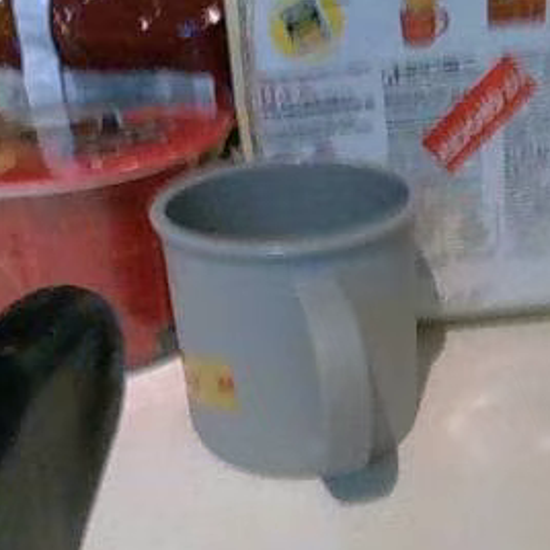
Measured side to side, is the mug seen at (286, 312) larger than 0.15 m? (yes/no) No
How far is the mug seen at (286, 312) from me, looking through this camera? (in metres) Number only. 0.228
